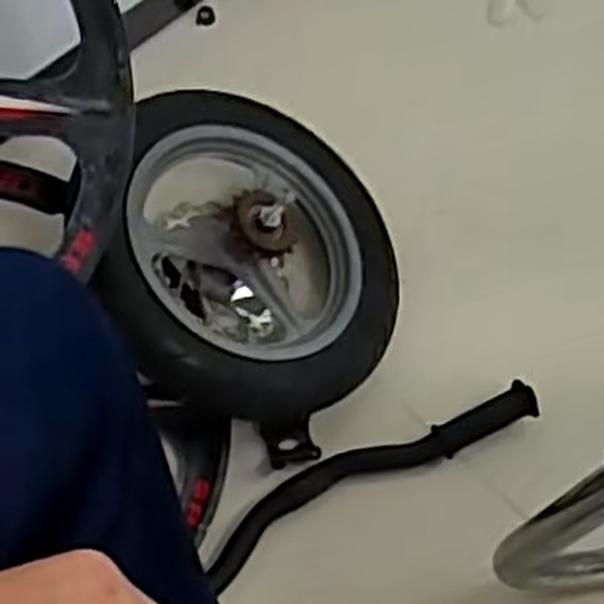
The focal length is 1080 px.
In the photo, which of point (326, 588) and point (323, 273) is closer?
point (326, 588)

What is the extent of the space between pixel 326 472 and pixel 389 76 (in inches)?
16.34

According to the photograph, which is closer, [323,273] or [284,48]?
[323,273]

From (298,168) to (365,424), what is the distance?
22.6cm

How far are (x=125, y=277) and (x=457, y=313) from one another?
0.318 m

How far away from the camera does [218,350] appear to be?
827 millimetres

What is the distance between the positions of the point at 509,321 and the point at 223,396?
26.9cm

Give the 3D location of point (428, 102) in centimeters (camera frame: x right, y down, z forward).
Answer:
(12.4, -19.6, 109.7)

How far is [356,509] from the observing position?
2.876ft

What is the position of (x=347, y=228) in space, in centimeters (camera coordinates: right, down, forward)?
(3.9, -6.3, 93.9)

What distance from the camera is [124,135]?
78.1 centimetres

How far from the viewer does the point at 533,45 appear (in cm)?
113.3

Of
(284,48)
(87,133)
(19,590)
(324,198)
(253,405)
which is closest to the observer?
(19,590)

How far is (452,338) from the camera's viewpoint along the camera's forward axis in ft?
3.113

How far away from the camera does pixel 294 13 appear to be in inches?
47.02

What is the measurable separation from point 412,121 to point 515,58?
119 mm

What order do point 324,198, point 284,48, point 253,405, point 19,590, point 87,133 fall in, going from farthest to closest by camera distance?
point 284,48 → point 324,198 → point 253,405 → point 87,133 → point 19,590

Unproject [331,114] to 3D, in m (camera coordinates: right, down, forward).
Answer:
(0.030, -0.197, 1.161)

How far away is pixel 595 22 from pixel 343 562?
64.0cm

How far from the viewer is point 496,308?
959 millimetres

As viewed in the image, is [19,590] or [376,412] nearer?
[19,590]

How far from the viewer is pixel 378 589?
0.850m

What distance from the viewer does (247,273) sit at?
90.1 centimetres
